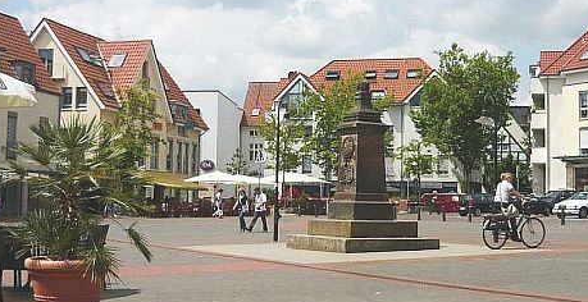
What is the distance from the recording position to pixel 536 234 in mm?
23230

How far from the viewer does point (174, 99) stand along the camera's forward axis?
73.0 metres

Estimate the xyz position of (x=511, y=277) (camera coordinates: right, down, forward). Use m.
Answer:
(3.65, 2.11, 15.59)

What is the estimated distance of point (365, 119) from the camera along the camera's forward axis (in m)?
22.3

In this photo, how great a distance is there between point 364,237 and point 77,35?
1834 inches

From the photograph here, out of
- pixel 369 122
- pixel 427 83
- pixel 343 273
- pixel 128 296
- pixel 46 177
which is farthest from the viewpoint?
pixel 427 83

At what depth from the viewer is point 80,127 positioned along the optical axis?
9215 mm

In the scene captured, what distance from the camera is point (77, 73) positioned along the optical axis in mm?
59572

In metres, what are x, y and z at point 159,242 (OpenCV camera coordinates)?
(-3.74, 2.55, 25.78)

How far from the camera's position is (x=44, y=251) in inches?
348

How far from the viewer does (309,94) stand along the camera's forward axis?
239ft

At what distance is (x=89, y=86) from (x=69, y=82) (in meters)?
1.69

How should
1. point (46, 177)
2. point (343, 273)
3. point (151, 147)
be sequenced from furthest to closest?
1. point (151, 147)
2. point (343, 273)
3. point (46, 177)

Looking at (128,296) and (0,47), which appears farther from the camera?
(0,47)

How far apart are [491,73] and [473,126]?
14.5 feet

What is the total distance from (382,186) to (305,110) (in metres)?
50.4

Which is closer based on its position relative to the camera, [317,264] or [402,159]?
[317,264]

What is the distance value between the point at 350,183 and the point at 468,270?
5627 mm

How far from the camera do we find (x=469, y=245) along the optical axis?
2451 centimetres

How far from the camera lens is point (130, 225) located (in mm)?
9415

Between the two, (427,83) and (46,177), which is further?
(427,83)

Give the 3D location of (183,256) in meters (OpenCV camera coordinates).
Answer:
(-2.43, 2.33, 20.40)

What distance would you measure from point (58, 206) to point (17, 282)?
4380 millimetres
